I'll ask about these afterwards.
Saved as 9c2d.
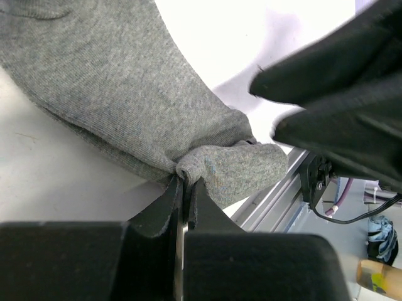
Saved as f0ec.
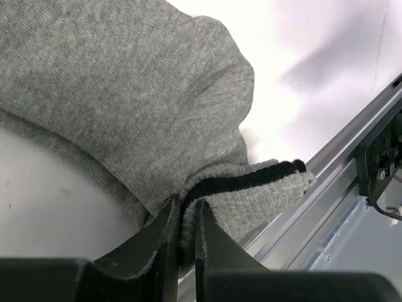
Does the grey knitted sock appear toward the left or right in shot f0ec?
Left.
